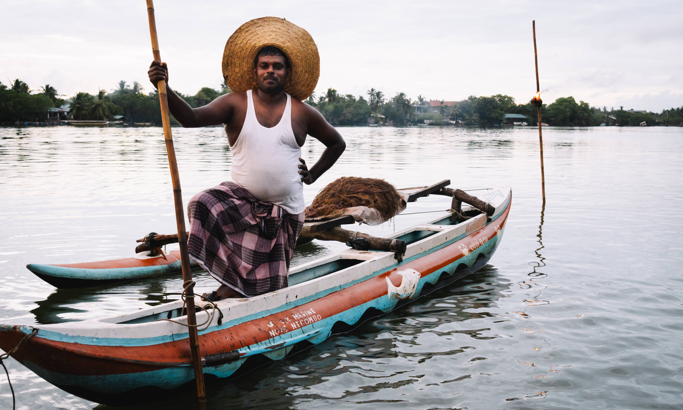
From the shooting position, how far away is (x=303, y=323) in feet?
14.2

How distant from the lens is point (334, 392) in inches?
155

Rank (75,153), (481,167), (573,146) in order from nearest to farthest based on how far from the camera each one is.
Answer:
(481,167) < (75,153) < (573,146)

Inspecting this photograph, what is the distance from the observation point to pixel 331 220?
6.35 meters

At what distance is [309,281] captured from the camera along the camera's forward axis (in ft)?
14.7

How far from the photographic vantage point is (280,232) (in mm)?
4148

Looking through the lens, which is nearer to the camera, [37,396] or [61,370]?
[61,370]

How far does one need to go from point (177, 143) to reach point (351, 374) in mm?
34583

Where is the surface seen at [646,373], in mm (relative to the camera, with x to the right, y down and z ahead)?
(2465, 1357, 4262)

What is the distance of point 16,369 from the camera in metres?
4.14

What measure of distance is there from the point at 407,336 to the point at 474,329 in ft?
2.36

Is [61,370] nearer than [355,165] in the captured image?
Yes

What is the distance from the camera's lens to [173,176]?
3084 mm

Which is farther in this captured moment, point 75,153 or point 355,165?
point 75,153

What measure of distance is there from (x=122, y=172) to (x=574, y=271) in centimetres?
1463

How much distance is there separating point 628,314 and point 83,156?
22.9 metres

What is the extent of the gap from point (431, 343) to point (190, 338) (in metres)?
2.38

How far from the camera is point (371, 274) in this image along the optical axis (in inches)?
207

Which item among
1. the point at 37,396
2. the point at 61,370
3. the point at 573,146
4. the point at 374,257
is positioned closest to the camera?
the point at 61,370

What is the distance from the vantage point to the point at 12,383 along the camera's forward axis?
3885mm

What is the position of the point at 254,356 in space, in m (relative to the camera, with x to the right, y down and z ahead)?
(-0.65, 1.13, 3.95)

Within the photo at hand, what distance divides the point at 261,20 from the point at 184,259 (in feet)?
7.00

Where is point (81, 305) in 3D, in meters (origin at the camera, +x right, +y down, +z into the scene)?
(-2.82, 1.09, 5.71)
